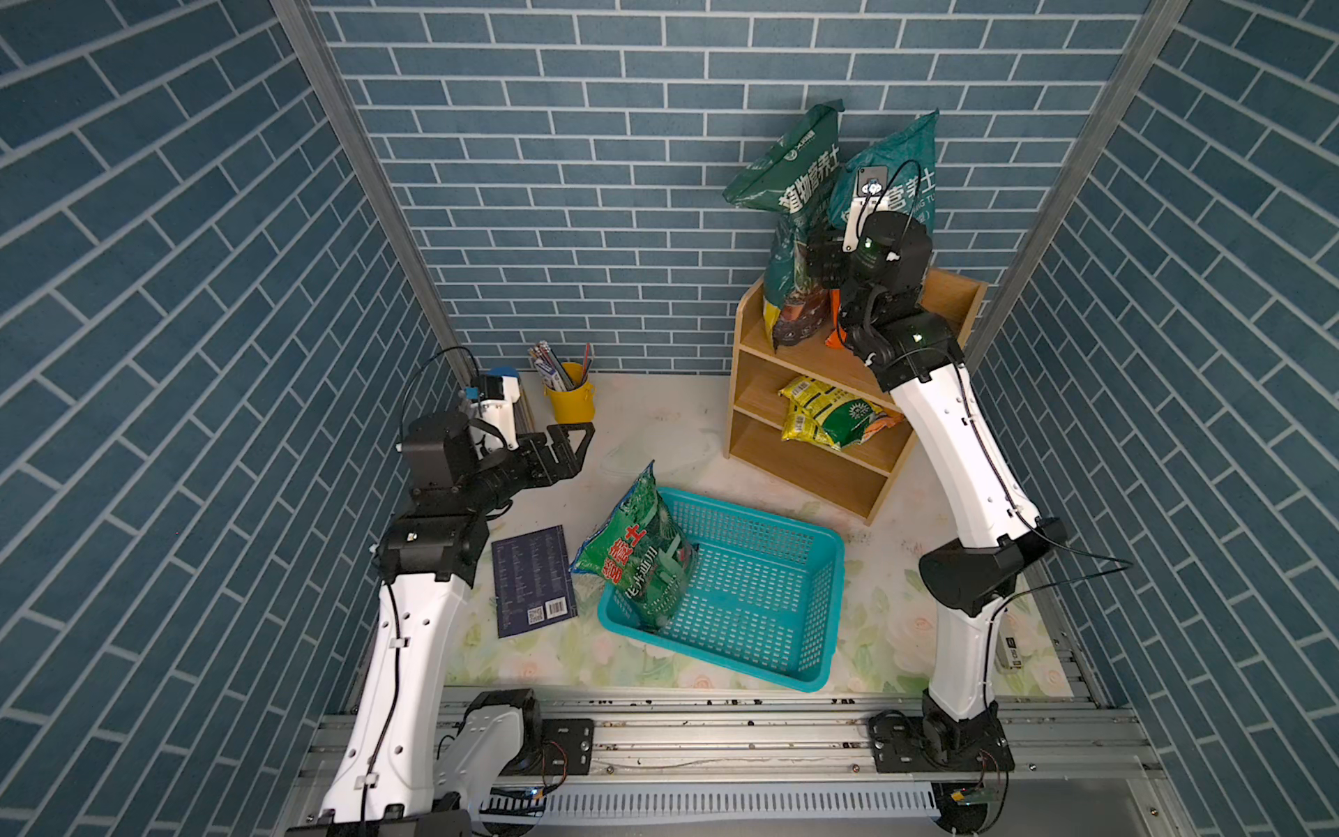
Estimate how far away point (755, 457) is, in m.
1.074
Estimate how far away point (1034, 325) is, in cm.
100.4
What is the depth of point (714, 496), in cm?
103.4
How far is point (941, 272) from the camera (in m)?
0.847
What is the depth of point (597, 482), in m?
1.060
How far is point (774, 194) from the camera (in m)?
0.657
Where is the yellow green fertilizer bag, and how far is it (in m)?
(816, 411), 0.886 m
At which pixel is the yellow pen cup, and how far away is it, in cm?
(571, 407), 111.0 cm
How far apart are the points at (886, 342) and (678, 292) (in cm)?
63.1
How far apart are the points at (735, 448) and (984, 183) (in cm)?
66.3
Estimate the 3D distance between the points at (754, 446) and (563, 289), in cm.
51.8
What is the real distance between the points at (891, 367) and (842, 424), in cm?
37.2
